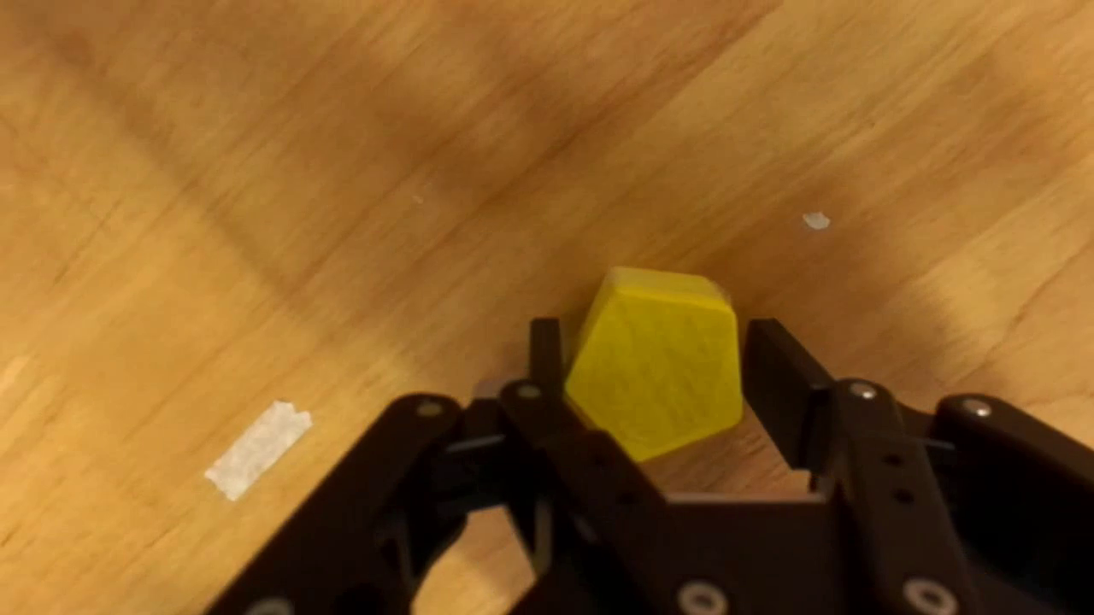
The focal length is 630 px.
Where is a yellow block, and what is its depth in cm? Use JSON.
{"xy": [655, 372], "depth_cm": 15.4}
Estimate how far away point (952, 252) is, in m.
0.169
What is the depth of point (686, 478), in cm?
19.1
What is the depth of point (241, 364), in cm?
19.7
